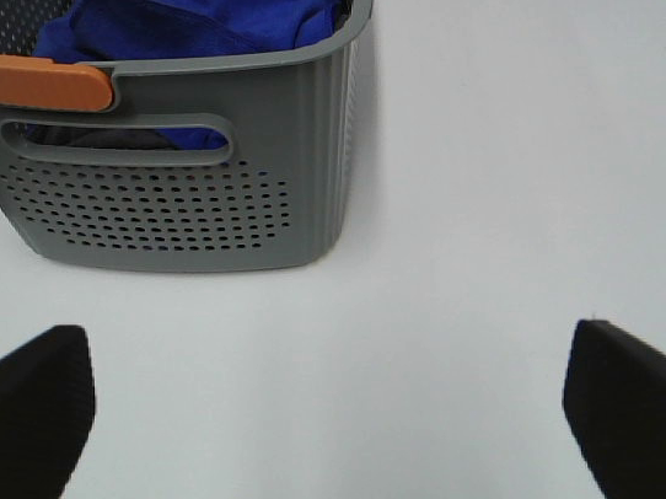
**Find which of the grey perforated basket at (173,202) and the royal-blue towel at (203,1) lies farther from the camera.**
The royal-blue towel, by depth.

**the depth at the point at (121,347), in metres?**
0.397 m from the camera.

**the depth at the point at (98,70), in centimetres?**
I'd estimate 27.2 cm.

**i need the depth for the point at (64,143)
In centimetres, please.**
It's about 36.5 cm away.

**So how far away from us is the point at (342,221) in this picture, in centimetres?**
About 45.3 cm from the camera.

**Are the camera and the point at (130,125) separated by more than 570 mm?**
Nope

